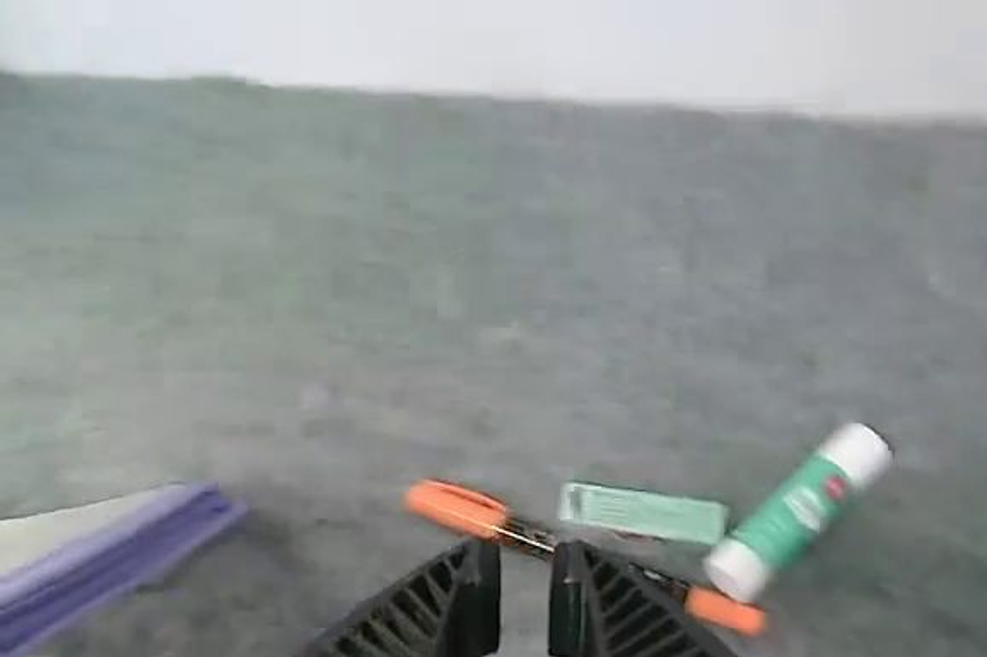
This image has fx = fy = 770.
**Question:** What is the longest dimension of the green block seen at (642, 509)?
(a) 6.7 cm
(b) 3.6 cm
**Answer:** (a)

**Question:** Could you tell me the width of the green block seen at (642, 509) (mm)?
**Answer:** 17 mm.

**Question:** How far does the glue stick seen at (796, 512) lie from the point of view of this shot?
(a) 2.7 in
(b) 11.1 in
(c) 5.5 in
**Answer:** (b)

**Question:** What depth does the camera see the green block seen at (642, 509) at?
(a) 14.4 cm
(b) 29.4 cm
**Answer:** (b)

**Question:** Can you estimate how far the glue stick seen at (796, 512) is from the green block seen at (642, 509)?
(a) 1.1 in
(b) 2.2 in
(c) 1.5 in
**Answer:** (b)

